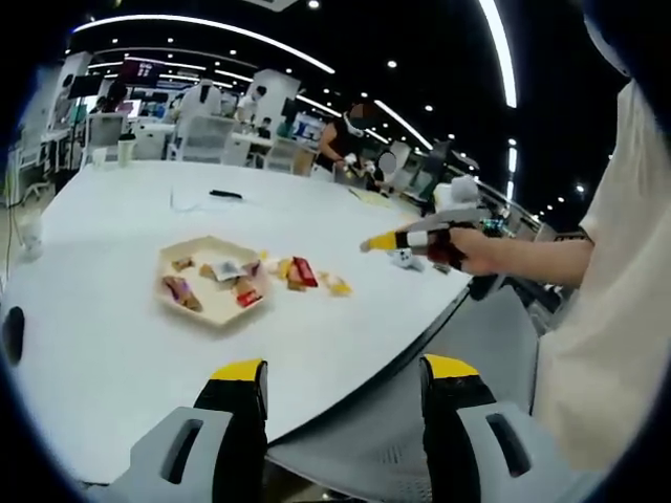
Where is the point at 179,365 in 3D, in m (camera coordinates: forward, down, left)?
(0.196, 0.132, 0.196)

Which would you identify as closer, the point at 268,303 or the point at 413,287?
the point at 268,303

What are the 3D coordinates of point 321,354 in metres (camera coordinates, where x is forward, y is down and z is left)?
(0.313, 0.147, 0.028)

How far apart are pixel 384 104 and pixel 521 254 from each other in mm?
5620

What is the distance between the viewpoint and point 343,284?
1.588 feet

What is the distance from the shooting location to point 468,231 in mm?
301

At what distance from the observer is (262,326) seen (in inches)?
12.37

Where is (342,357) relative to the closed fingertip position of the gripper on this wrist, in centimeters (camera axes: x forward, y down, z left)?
(19.8, 10.6, -0.6)

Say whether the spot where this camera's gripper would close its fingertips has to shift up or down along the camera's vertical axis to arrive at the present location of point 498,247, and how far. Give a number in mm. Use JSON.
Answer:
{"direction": "up", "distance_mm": 65}

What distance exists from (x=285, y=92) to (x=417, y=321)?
605.8cm

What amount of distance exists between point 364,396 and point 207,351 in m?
0.23

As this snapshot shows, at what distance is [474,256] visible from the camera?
0.30 meters

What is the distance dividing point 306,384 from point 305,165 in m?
3.98

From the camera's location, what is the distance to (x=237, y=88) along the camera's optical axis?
162.79 inches

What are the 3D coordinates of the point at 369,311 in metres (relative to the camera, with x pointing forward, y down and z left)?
(0.452, 0.113, -0.061)

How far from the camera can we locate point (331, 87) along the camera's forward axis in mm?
4445

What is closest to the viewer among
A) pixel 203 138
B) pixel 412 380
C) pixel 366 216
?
pixel 412 380

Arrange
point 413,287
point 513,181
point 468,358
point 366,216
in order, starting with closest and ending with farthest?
1. point 468,358
2. point 413,287
3. point 366,216
4. point 513,181

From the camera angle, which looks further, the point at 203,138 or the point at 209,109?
the point at 209,109

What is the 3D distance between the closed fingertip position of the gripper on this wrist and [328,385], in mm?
193

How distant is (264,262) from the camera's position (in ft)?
1.40

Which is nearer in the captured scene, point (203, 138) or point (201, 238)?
point (201, 238)

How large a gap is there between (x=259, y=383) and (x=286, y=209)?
2.436ft

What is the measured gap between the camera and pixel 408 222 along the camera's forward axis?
1433mm

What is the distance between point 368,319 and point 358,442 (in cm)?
25.2

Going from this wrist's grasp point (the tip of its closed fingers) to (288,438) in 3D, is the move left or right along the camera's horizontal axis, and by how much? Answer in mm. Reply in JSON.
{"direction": "left", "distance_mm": 55}

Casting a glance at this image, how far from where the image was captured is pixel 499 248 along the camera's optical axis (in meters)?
0.27
